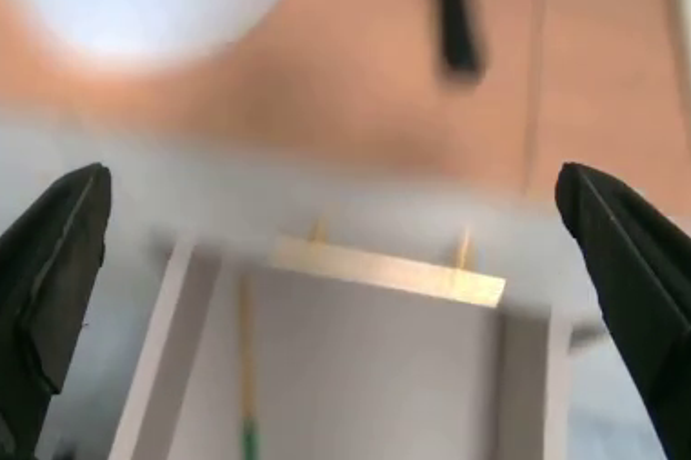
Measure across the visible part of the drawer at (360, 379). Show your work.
Actual size ≈ 35.7 cm
Edges: (136, 372), (568, 386)
Size in the image = √((568 - 136)² + (386 - 372)²) = 432 px
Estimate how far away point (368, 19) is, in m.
0.296
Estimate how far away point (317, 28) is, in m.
0.295
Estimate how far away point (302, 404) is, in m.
0.616
